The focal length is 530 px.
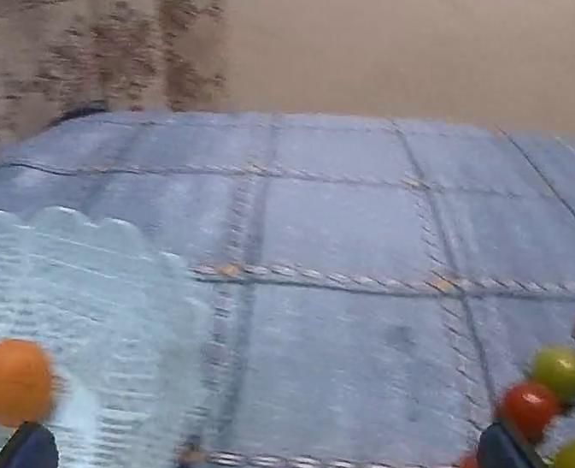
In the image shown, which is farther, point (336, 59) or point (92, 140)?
point (336, 59)

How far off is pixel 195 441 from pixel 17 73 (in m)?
0.519

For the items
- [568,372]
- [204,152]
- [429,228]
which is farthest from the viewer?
[204,152]

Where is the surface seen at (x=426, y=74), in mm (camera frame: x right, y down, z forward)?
(314, -364, 1122)

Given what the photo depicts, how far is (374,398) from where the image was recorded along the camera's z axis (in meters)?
0.238

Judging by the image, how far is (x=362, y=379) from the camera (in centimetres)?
24.7

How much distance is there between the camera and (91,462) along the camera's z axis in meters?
0.196

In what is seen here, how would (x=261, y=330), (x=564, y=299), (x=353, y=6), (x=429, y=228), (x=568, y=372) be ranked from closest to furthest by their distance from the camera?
1. (x=568, y=372)
2. (x=261, y=330)
3. (x=564, y=299)
4. (x=429, y=228)
5. (x=353, y=6)

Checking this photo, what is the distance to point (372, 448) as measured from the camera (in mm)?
214

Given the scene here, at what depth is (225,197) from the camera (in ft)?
1.248

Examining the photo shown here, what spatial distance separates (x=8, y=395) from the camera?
18.8 centimetres

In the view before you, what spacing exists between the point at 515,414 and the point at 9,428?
0.230 metres

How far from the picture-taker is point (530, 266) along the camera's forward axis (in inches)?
13.01

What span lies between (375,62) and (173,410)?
1071 millimetres

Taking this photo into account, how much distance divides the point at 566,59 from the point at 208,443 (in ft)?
3.912

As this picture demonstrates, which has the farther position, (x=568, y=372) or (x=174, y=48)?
(x=174, y=48)

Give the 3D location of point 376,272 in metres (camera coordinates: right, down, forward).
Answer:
(0.055, 0.023, 0.319)

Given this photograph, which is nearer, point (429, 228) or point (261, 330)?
point (261, 330)

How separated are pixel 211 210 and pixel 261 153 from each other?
0.105 m

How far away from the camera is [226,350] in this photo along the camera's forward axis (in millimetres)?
259

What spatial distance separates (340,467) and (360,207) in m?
0.215

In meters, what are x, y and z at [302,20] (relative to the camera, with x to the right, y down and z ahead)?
(0.037, -0.473, 1.096)

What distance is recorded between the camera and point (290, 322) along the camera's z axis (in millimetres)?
279
